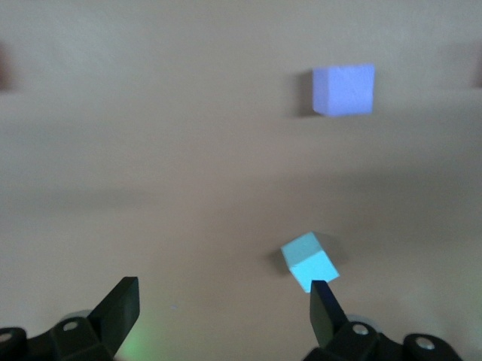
- Tell me the distance between the camera and the light blue block seen at column 309, row 262. I need it in millimetres. Digits only.
= 441
- Horizontal alignment with the light blue block seen at column 309, row 262 requires moving which way, left or right?
= right
